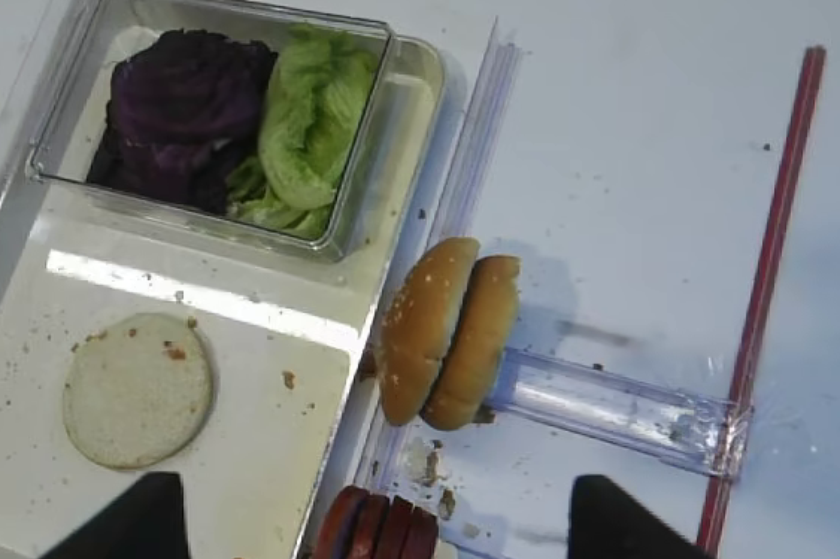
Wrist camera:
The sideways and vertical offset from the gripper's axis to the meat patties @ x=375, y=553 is 0.000 meters left and 0.144 meters down.
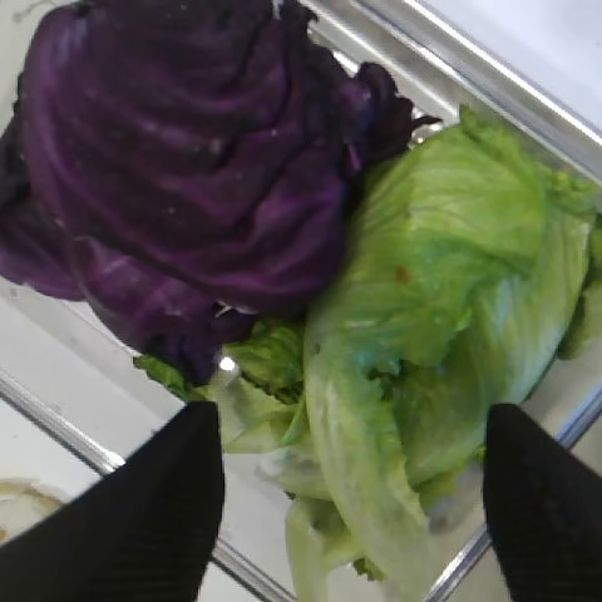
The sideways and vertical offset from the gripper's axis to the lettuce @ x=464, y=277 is 0.027 meters right and 0.020 meters up.
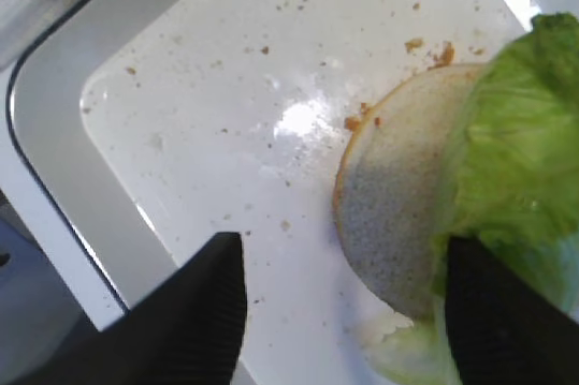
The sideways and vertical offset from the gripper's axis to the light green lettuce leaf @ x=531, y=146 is 0.044 meters right and 0.025 meters up.
